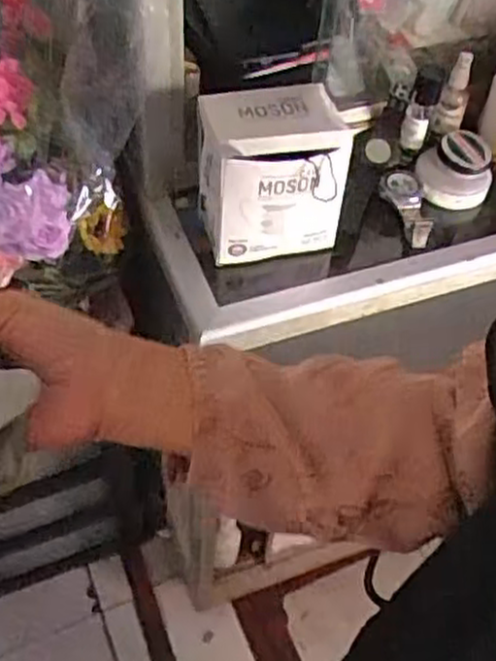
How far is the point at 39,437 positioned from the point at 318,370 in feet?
0.511

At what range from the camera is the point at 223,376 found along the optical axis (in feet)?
1.338

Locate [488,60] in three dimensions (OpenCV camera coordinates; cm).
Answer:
(27.1, -30.4, 82.3)

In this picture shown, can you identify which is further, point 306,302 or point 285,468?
point 306,302

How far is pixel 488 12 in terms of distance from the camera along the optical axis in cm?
80.2

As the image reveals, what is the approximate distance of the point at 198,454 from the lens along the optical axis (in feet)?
1.325

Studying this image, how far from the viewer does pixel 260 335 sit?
2.398ft

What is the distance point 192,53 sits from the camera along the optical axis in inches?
30.19

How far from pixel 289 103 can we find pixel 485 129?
0.987ft

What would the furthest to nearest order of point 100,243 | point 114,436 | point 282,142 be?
1. point 100,243
2. point 282,142
3. point 114,436

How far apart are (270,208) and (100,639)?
3.443ft

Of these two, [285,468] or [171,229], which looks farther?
[171,229]

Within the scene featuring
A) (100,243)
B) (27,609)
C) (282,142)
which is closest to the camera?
(282,142)

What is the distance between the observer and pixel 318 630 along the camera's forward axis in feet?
4.604

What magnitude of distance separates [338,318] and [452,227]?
7.77 inches

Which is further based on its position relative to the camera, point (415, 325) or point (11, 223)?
point (415, 325)

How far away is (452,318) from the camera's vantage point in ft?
2.705

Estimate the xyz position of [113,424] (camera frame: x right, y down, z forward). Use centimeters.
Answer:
(-6.8, 4.7, 38.9)

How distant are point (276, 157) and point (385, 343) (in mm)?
266

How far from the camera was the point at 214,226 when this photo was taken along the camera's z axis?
736 mm

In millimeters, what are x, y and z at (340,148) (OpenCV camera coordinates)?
(81, -159, 648)

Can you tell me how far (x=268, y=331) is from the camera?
731 millimetres

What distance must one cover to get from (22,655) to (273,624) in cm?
44.5
